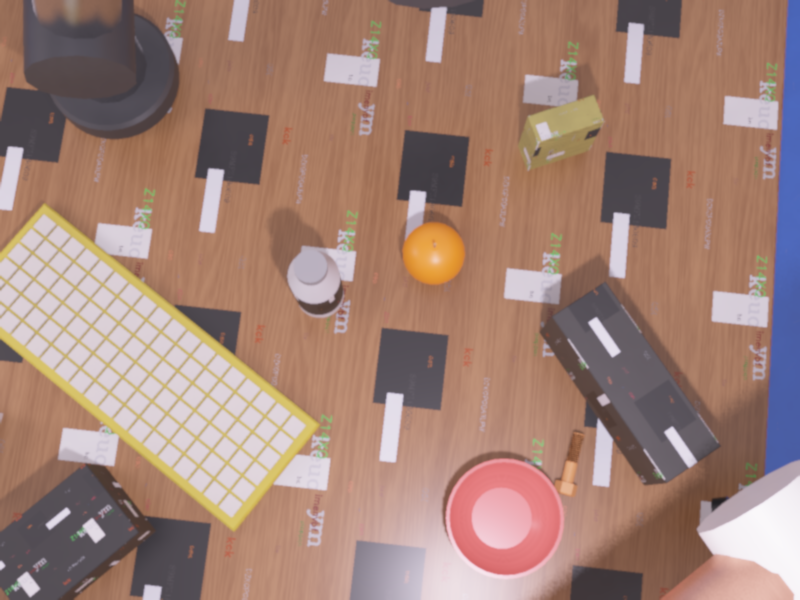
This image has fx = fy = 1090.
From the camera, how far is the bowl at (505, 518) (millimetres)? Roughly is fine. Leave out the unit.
1049
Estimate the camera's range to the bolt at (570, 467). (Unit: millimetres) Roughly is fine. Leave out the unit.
1047
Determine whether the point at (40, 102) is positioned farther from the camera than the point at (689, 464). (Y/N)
Y.
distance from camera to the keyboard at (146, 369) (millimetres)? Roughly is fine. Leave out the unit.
1065
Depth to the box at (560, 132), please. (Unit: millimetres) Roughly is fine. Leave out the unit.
1035
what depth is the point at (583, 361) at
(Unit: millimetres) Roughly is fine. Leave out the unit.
989
